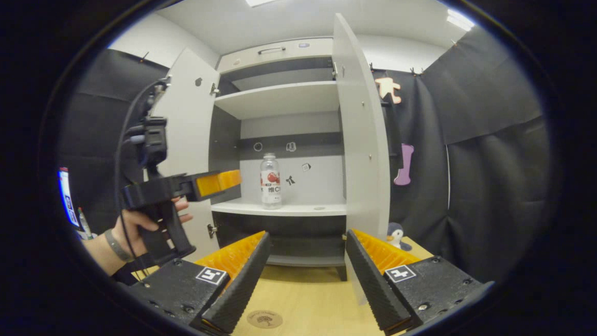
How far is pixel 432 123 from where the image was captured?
797 mm

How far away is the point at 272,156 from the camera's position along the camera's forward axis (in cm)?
54.3

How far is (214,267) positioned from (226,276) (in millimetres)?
19

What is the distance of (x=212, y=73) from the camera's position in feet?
1.495

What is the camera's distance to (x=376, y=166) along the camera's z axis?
0.193 meters

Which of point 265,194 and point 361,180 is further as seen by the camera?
point 265,194

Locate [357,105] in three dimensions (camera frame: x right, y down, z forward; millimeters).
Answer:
(105, -126, 260)

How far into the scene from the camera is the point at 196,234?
0.411m

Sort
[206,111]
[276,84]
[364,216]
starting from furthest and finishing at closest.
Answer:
1. [276,84]
2. [206,111]
3. [364,216]

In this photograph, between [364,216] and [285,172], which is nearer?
[364,216]

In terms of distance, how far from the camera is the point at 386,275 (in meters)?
0.064

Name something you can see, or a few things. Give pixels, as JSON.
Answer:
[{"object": "coaster", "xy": [264, 319]}]

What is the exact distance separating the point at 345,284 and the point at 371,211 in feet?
1.560

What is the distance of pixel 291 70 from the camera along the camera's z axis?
0.546m

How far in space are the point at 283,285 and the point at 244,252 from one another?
55.2 centimetres

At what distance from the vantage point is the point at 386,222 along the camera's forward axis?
178 mm

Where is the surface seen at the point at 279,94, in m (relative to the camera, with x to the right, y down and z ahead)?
(-0.066, -0.286, 0.518)

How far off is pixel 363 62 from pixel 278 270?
80.6cm
